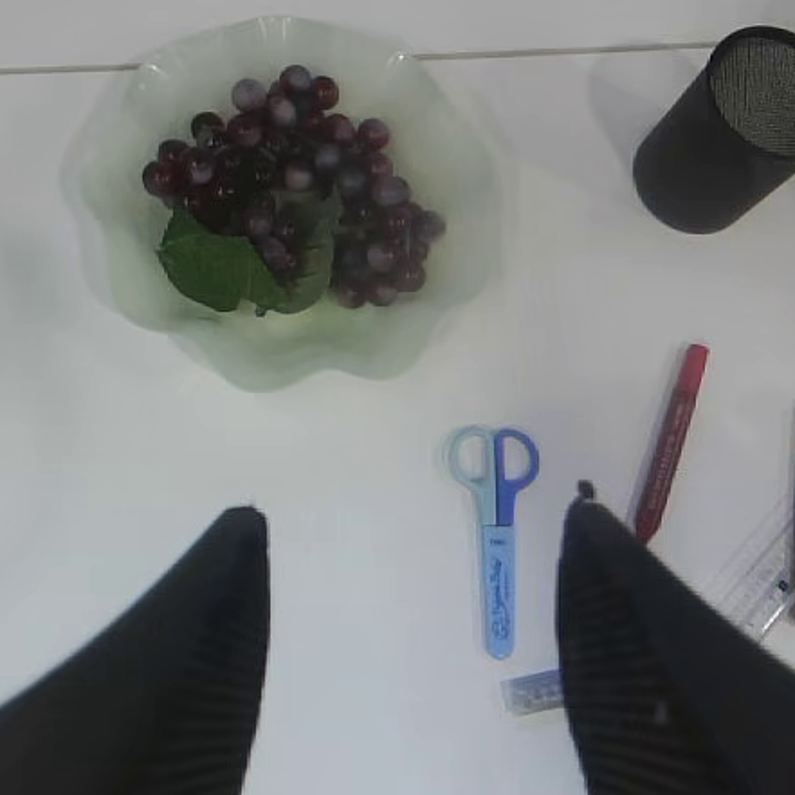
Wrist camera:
[request] The plate at pixel <435, 132> on the left side of the tool?
1: Yes
2: No
[reply] 2
[request] How distant is the blue scissors at pixel <493, 529> from the gripper fingertips?
1: 25.3 cm
2: 37.8 cm
[reply] 2
[request] gripper pushed 28 cm where it points... still short of the plate at pixel <435, 132>?
1: No
2: Yes
[reply] 2
